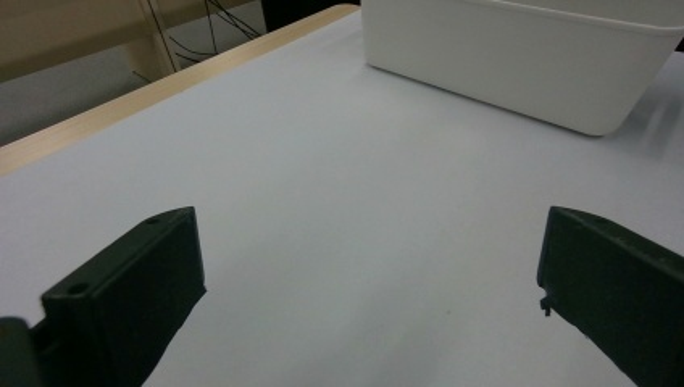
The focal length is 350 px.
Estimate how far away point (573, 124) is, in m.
0.306
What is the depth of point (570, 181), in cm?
27.3
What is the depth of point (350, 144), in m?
0.316
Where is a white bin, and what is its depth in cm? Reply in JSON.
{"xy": [558, 60], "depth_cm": 28.2}
